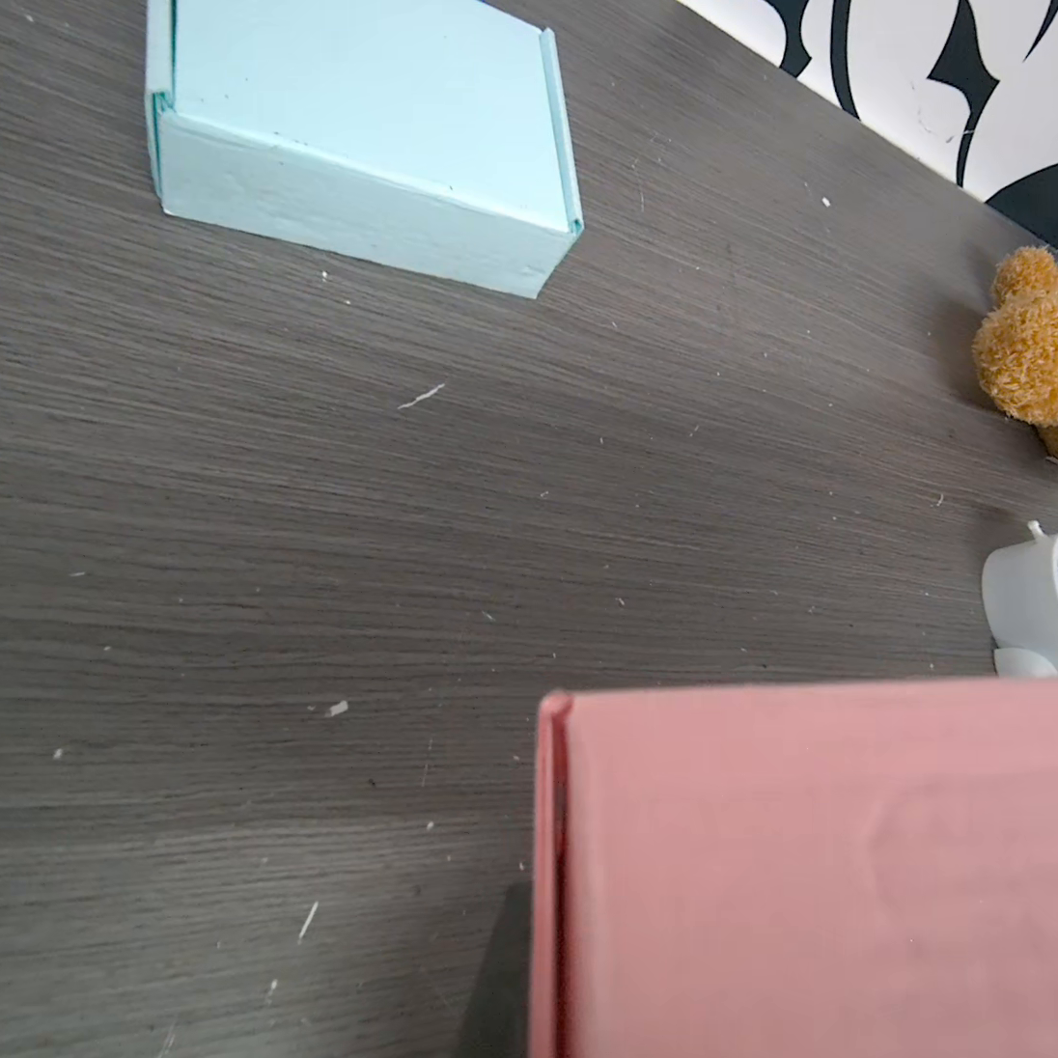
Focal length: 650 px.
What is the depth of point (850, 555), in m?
0.359
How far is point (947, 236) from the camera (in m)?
0.539
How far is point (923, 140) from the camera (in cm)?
58.5
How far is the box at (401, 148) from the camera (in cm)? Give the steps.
True size ≈ 15.8 cm
Edge pixels: (150, 148), (571, 148)
Size in pixels = 571 − 150 = 421 px
Distance = focal length × true size ÷ size in pixels = 650 × 15.8 ÷ 421 = 24.4 cm
